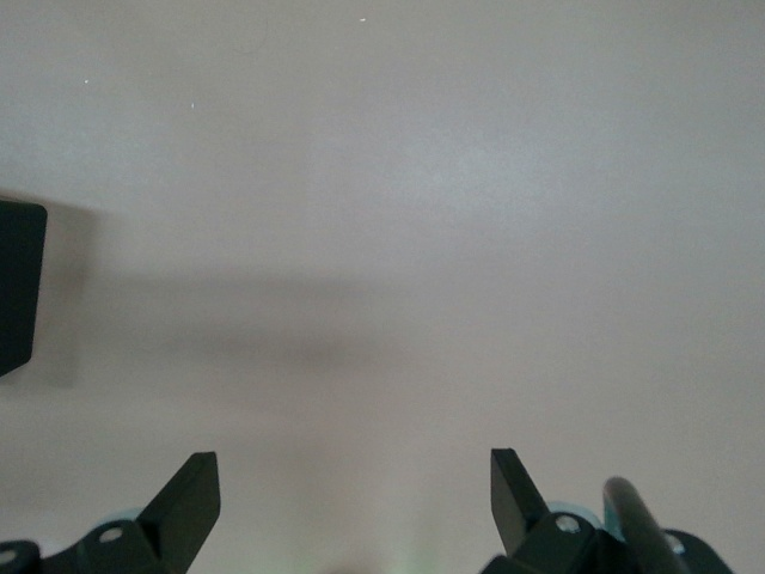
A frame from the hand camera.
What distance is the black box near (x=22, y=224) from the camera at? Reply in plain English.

The camera sees the black box near (x=22, y=224) at a depth of 22.4 in.

